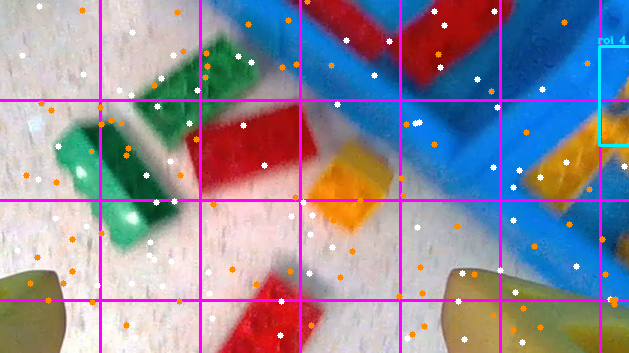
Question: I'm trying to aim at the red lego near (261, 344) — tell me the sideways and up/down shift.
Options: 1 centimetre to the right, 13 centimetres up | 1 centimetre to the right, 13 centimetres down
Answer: 1 centimetre to the right, 13 centimetres down

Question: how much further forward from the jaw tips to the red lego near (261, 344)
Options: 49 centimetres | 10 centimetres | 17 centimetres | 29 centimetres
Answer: 10 centimetres

